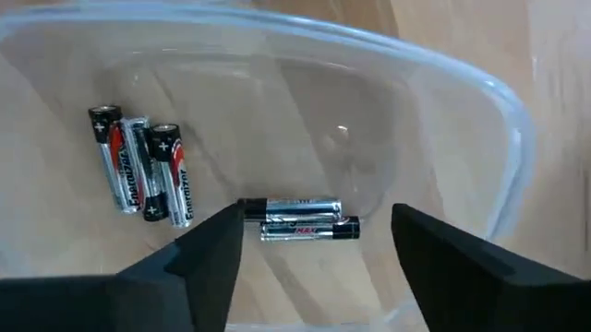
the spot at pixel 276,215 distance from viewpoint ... 129mm
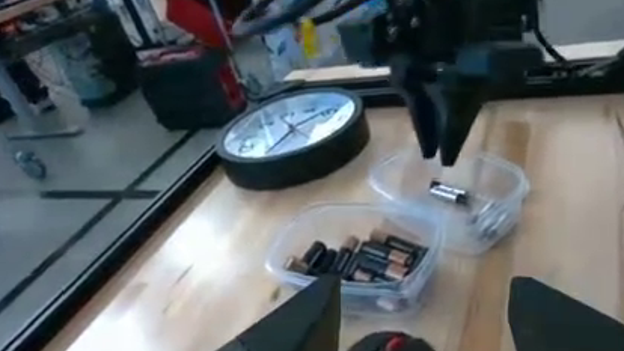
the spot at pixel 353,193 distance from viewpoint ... 552mm
